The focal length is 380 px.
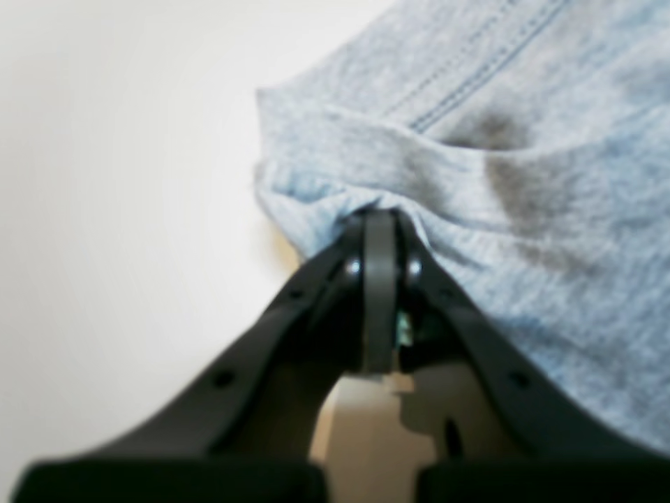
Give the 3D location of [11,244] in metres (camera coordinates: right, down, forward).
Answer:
(-0.156, -0.003, 0.201)

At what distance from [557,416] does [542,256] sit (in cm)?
7.6

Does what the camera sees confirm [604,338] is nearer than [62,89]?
Yes

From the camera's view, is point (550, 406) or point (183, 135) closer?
point (550, 406)

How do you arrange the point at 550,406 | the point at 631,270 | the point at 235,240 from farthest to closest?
1. the point at 235,240
2. the point at 631,270
3. the point at 550,406

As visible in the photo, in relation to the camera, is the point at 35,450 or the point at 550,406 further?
the point at 35,450

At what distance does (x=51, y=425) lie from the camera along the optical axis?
0.20m

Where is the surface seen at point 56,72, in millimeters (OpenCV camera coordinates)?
(-124, -80, 183)

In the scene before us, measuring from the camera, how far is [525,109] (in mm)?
122

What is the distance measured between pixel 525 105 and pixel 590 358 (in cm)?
8.6

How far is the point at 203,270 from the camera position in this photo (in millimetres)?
161

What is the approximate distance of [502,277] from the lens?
0.12 m

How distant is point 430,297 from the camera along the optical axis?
83 millimetres

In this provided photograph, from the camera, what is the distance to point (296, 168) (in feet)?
0.46

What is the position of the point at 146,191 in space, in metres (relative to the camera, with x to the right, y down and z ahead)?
(-0.078, -0.025, 0.169)

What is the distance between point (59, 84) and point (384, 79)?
0.485ft

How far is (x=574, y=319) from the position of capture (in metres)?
0.11

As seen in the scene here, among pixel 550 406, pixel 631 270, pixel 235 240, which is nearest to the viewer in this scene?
pixel 550 406

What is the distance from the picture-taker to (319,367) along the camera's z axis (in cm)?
9.0

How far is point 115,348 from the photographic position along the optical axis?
181mm

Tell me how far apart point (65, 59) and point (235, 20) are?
0.08 m

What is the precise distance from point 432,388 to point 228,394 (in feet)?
0.16

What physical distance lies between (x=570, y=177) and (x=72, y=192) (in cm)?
20.5
